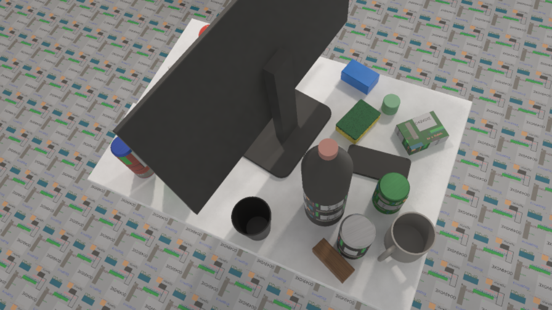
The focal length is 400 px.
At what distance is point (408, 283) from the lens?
0.81 metres

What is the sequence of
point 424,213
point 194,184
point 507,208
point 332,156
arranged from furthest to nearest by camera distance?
point 507,208 > point 424,213 > point 194,184 > point 332,156

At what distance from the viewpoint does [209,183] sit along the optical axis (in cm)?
77.4

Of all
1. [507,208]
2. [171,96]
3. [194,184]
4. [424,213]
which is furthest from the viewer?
[507,208]

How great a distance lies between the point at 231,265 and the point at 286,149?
92.2 centimetres

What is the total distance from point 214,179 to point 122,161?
0.735ft

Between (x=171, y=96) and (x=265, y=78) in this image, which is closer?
(x=171, y=96)

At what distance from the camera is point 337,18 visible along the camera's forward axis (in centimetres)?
90.2

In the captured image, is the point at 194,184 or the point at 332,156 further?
the point at 194,184

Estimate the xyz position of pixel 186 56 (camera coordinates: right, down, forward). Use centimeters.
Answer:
(-11.5, -12.6, 51.7)

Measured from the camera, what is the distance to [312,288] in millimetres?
1633

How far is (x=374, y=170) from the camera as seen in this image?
2.964ft

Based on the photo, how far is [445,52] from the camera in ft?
6.69

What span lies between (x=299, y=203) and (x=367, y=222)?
0.20m

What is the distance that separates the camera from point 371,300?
31.52 inches

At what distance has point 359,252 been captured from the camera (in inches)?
30.00

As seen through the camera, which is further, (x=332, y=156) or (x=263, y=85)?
(x=263, y=85)

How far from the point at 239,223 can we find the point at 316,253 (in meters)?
0.17

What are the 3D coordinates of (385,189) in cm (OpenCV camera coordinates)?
(21.7, 6.9, 79.2)

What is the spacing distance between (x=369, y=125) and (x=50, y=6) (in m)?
2.33

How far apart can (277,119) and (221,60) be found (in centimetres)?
29.4

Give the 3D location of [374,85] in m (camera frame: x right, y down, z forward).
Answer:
(0.245, -0.173, 0.996)

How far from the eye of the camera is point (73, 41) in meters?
2.30
